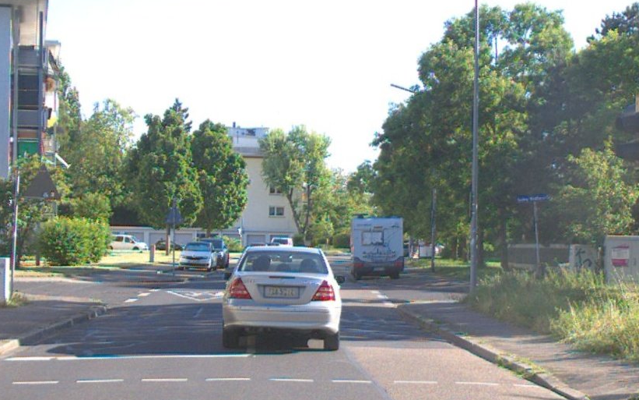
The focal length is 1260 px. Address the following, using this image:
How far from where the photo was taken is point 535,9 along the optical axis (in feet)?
188

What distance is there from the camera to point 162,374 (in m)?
14.7

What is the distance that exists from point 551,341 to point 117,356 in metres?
6.80

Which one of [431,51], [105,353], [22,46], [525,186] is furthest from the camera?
[22,46]

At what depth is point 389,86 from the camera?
206 feet

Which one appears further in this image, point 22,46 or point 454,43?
point 22,46

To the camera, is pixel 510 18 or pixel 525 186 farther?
pixel 510 18

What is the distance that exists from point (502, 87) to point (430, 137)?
5493 mm

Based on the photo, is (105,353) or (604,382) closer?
(604,382)

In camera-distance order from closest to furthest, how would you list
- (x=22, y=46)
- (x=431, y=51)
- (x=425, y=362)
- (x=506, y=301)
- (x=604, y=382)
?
(x=604, y=382) → (x=425, y=362) → (x=506, y=301) → (x=431, y=51) → (x=22, y=46)

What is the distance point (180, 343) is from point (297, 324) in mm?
3172

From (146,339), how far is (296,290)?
406 cm

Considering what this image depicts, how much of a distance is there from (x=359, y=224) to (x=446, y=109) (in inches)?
260

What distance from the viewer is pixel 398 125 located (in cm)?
5698

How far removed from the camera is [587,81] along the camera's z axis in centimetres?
4628

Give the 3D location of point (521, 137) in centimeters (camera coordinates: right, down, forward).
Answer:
(809, -238, 5015)

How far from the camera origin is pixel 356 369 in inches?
613

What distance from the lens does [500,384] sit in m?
14.3

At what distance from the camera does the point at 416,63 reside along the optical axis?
2148 inches

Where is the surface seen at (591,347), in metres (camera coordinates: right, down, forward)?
(3.89, 2.00, 17.78)

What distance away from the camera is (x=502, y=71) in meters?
55.5

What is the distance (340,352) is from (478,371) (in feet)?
9.02

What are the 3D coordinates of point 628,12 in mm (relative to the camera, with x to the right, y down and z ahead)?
(16487, -9507, 66656)
